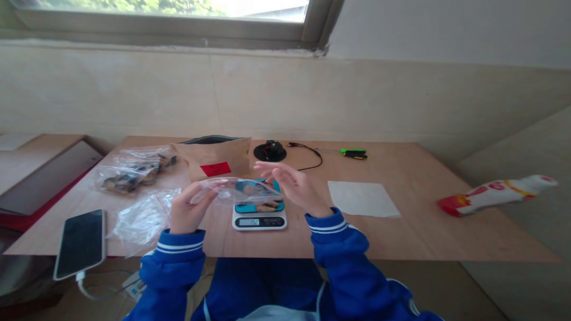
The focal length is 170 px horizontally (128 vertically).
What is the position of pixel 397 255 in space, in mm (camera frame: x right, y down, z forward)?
(240, 279, 429)

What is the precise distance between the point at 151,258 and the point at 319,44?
2.237 ft

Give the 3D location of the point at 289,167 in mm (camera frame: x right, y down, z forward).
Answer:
(5, 17, 288)

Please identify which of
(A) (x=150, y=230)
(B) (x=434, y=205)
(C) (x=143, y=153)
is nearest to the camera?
(A) (x=150, y=230)

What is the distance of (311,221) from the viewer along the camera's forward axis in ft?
0.962

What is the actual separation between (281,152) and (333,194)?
9.58 inches

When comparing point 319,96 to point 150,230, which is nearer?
point 150,230

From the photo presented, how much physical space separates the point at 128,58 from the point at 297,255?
0.790 m

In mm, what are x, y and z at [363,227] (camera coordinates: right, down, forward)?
(192, 226, 474)

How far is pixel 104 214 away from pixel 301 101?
694 mm

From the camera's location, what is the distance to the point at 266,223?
0.417 m

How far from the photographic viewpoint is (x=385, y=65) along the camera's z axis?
525 mm

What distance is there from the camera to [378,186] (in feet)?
1.938

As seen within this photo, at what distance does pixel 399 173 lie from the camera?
2.136 feet

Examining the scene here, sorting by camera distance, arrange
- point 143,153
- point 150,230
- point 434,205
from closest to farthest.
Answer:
point 150,230, point 143,153, point 434,205

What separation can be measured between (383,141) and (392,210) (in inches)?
15.34

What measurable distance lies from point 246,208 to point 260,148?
315 mm

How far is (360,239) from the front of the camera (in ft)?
0.954

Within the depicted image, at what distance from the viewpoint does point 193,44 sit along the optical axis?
0.378 m

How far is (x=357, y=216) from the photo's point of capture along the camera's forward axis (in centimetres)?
49.6

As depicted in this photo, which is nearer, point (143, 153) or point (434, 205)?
point (143, 153)

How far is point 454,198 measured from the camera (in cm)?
53.0
